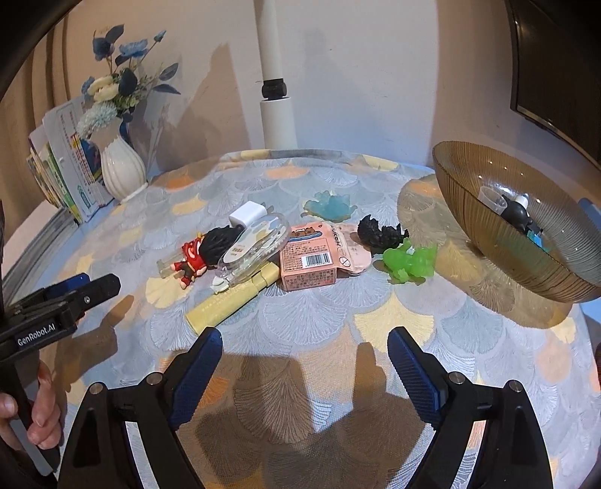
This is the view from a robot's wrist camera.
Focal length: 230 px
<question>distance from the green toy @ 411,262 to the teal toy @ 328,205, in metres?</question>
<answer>It comes to 0.101m.</answer>
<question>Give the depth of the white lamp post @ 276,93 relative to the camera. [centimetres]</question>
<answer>Roughly 24.5cm.</answer>
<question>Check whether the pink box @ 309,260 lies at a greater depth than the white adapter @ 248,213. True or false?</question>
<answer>False</answer>
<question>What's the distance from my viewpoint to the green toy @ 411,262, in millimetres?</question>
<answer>About 163mm from the camera.</answer>
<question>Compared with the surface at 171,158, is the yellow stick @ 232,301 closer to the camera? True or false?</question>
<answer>True</answer>
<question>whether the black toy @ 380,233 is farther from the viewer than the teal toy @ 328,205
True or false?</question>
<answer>False</answer>
